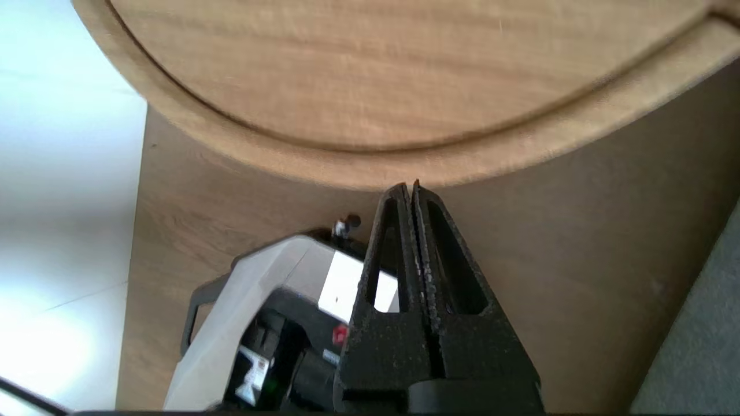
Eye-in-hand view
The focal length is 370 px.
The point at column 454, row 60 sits 5.9 in from the camera.
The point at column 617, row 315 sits 28.1 in from the camera.
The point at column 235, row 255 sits 36.6 in from the camera.
